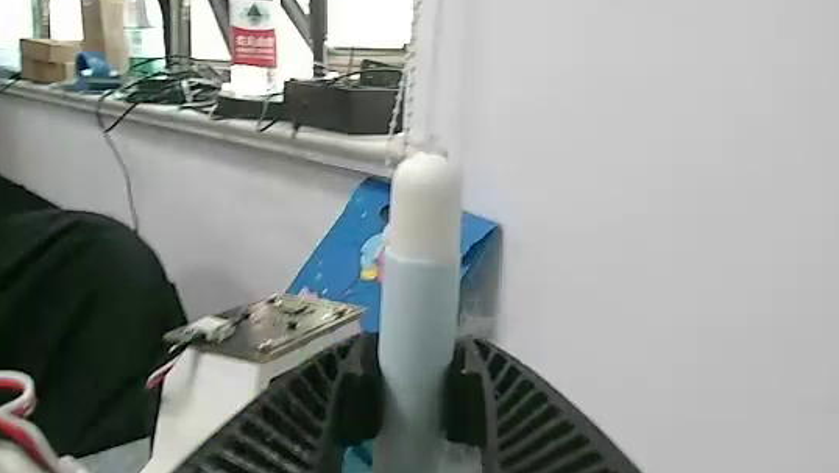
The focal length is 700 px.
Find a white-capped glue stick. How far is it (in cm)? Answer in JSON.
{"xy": [418, 331], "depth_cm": 12.1}
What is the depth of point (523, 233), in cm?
60.9
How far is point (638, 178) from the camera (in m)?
0.526
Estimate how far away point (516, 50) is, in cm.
59.5
